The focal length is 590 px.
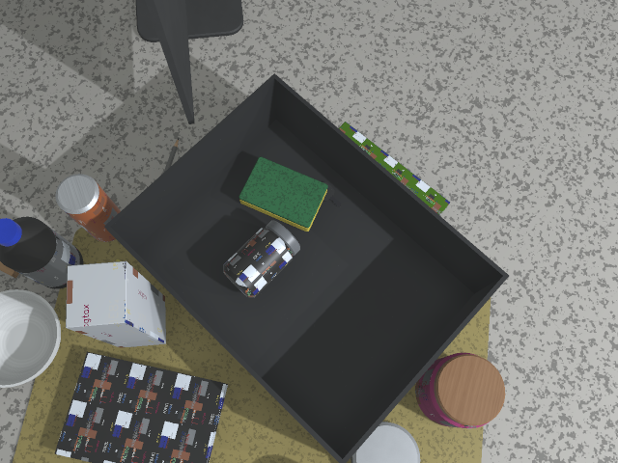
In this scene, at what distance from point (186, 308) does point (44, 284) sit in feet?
0.748

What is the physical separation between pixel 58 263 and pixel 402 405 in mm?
486

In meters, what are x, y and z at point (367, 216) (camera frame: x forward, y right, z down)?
(0.865, 0.085, -0.022)

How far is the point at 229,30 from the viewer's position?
0.943 metres

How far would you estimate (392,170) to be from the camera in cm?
85.2

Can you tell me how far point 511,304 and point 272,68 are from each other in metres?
0.505

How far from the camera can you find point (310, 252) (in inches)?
33.34

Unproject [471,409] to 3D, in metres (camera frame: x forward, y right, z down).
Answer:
(0.688, 0.188, 0.206)

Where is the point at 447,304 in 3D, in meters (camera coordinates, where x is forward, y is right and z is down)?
(0.831, 0.193, 0.102)

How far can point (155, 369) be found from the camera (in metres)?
0.774

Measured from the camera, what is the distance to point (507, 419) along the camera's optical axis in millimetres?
795

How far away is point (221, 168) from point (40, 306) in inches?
12.37

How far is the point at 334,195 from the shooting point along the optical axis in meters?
0.873

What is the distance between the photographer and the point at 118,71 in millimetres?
927

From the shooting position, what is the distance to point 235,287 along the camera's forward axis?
829mm

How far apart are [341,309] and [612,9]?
679 mm

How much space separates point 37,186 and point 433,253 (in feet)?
1.916

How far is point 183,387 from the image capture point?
2.523 ft
